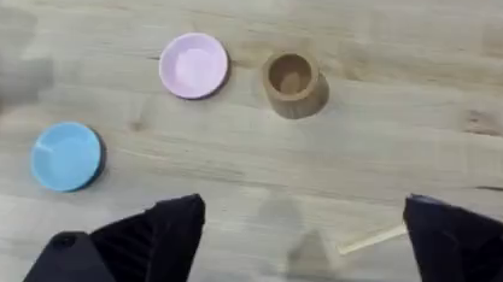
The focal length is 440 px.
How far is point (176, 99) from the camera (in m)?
0.506
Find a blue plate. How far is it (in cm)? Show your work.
Location: (68, 146)
Opposite edges: (31, 156), (101, 156)
Apparent size = 101 - 31 = 70 px
Actual size ≈ 8.1 cm
Depth = focal length · actual size / apparent size = 440 · 8.1 / 70 = 50.9 cm
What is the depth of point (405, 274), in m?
0.456
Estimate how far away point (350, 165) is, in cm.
48.1
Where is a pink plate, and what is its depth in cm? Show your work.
Location: (193, 58)
Opposite edges: (159, 65), (227, 65)
Apparent size = 227 - 159 = 68 px
Actual size ≈ 7.8 cm
Depth = focal length · actual size / apparent size = 440 · 7.8 / 68 = 50.5 cm
